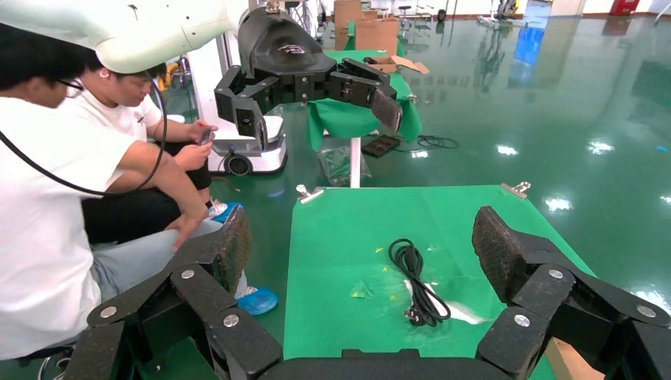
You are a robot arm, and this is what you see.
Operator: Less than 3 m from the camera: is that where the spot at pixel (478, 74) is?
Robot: No
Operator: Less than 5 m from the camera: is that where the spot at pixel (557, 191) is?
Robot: Yes
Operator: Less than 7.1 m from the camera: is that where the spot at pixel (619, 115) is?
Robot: Yes
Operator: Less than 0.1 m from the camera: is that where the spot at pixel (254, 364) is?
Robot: Yes
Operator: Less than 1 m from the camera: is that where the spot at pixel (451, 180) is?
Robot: No
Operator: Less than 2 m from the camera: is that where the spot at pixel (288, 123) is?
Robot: No
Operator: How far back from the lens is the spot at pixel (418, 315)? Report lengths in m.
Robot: 0.59
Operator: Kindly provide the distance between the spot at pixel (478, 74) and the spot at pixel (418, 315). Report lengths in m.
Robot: 4.46
